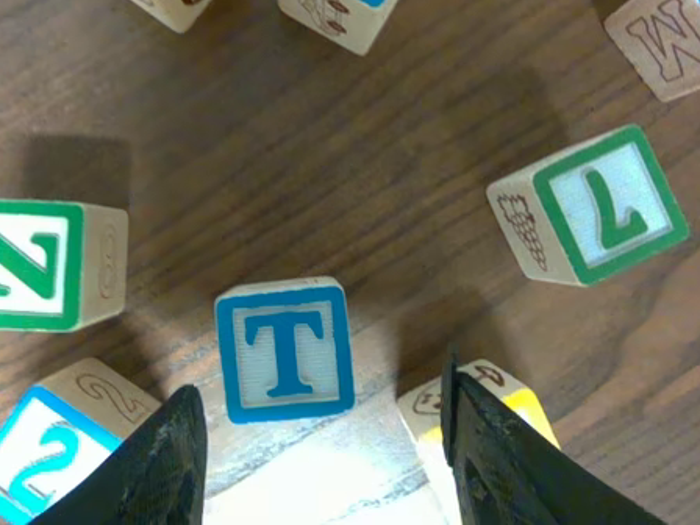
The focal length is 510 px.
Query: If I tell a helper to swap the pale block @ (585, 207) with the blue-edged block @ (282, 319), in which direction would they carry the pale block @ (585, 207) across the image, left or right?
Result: Left
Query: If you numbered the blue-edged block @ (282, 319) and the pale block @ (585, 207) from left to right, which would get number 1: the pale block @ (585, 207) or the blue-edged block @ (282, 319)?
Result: The blue-edged block
